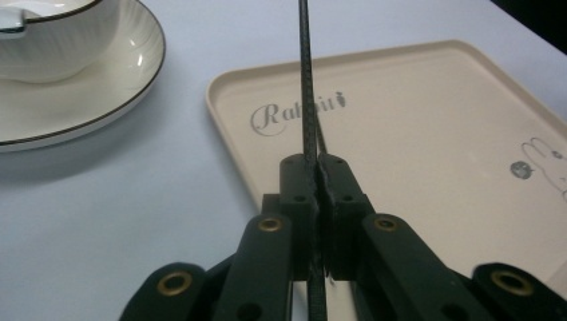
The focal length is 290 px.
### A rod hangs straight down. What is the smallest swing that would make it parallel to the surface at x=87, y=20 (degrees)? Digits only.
3

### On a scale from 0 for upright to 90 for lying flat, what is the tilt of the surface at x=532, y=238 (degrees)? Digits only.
90

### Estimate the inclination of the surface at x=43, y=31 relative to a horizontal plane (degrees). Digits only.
83

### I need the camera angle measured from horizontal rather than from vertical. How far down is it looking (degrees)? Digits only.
54

